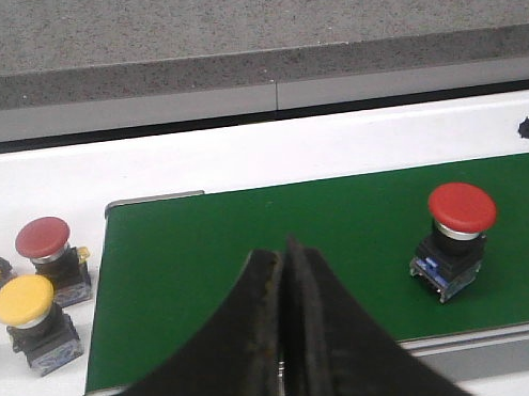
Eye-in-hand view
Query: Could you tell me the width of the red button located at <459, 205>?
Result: 3.7cm or so.
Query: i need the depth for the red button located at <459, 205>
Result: About 31.3cm.
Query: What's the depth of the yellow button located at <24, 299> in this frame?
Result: 35.1cm or so.
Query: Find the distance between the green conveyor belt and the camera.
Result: Its depth is about 37.9cm.
